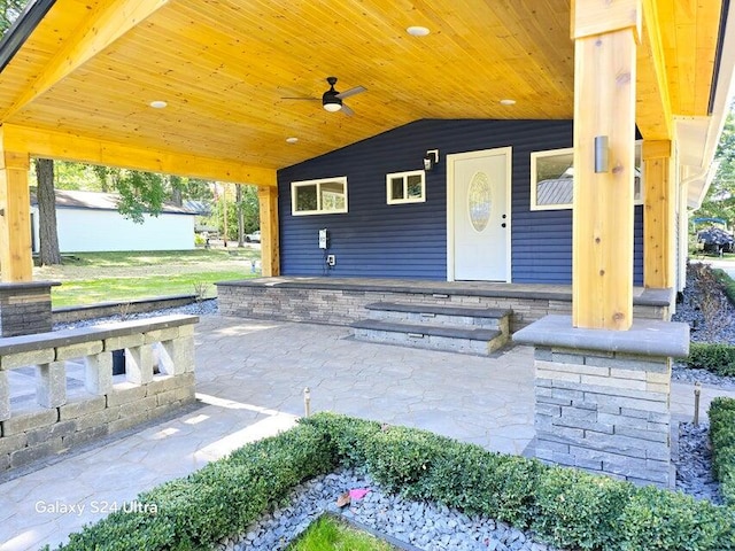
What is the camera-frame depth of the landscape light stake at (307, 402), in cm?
311.3
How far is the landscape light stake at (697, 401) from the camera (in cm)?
315.7
